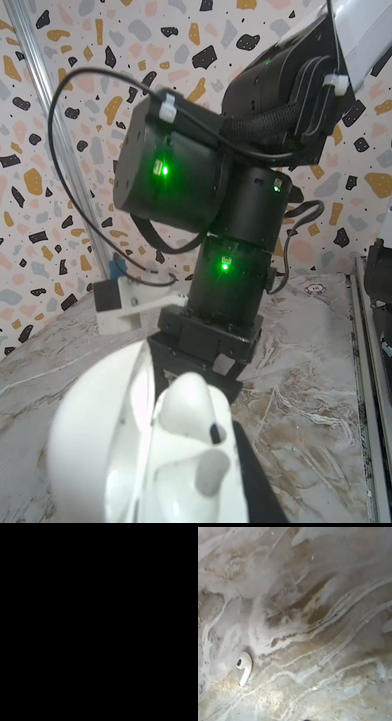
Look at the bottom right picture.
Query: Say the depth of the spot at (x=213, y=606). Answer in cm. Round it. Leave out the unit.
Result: 19
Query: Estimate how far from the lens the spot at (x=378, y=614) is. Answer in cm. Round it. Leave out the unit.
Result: 18
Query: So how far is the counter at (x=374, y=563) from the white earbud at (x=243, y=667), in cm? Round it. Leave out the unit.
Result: 13
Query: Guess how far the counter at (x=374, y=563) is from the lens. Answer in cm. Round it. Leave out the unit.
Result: 18
